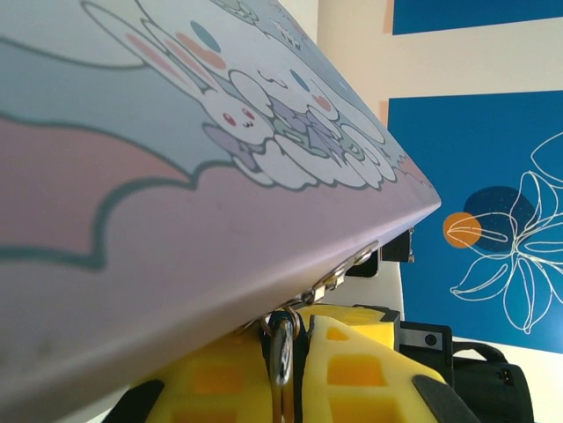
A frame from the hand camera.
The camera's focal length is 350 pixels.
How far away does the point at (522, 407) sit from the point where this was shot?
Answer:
20.6 cm
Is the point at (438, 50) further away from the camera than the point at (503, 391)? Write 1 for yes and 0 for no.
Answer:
1
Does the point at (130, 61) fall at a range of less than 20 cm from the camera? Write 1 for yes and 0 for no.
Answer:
1
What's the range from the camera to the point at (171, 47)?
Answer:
7.8 cm
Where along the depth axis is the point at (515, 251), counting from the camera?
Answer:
56.8 cm
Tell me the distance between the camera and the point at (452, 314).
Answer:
60.6 cm
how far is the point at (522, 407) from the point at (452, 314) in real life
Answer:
43.5 cm
